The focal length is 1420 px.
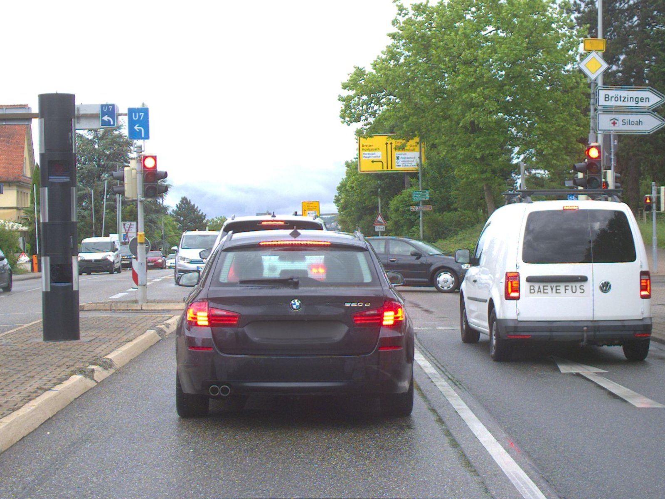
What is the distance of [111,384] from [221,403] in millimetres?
2973

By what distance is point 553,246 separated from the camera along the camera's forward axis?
1538 cm

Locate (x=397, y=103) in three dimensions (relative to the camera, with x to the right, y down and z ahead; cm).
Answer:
(284, -627, 6166)

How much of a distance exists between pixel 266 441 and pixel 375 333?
1.10 m

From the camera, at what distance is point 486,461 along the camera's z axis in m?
9.37

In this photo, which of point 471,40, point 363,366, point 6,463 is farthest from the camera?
point 471,40

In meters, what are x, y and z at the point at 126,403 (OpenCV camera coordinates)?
(-1.78, 1.33, 12.30)

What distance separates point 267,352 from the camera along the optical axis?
10.2 metres

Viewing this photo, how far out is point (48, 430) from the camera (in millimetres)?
10600

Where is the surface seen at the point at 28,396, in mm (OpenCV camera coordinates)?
(-2544, 1222, 11882)

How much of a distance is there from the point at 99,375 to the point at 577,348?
5.46 m

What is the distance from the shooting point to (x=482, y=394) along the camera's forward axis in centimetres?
1310

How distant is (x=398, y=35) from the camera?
61.7 metres

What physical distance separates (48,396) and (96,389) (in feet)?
3.77

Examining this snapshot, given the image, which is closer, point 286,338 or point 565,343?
point 286,338

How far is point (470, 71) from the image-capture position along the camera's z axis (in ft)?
203

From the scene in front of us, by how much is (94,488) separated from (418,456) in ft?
8.17

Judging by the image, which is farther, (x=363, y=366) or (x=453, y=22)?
(x=453, y=22)

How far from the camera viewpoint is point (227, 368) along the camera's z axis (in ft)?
33.4

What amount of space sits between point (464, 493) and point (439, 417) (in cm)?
323

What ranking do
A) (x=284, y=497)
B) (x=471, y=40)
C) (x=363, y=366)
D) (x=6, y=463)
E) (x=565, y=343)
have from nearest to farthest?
(x=284, y=497), (x=6, y=463), (x=363, y=366), (x=565, y=343), (x=471, y=40)

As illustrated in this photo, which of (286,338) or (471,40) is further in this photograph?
(471,40)

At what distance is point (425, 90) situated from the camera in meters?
59.4
